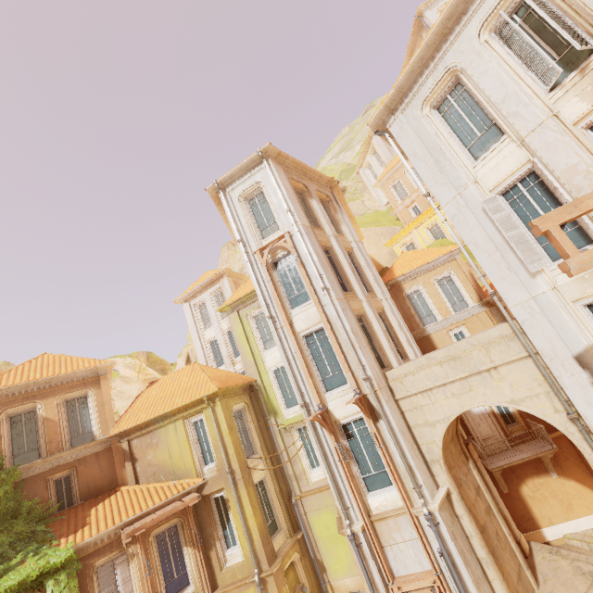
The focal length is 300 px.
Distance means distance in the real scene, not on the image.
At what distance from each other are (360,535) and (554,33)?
52.1ft

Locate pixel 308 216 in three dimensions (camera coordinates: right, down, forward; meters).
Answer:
(0.62, -4.27, 15.78)

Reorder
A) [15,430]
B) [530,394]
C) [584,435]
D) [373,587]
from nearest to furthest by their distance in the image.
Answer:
[584,435] < [530,394] < [373,587] < [15,430]

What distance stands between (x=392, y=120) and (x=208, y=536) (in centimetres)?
2003

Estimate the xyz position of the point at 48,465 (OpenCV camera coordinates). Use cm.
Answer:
(-1216, 830, 1455)

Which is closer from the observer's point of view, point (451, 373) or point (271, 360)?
point (451, 373)

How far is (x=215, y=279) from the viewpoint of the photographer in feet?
91.6

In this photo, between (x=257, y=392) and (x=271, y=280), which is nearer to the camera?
(x=271, y=280)

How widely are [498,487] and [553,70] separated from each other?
66.7 feet

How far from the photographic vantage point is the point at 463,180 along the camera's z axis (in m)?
9.53

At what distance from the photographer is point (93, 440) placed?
16156 mm

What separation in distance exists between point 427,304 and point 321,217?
34.6ft

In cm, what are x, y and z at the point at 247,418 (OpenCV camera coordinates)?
(-288, 721, 1755)

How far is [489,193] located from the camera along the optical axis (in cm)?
912

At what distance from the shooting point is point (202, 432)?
1612cm

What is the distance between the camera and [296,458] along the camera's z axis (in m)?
17.2

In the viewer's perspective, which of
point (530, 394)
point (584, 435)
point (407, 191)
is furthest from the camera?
point (407, 191)

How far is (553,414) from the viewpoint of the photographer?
342 inches

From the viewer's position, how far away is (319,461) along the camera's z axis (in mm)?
16828

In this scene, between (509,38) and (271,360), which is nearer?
(509,38)

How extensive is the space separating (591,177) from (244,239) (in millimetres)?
12140

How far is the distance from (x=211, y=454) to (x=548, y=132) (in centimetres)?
1859

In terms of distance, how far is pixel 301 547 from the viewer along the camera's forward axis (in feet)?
51.0
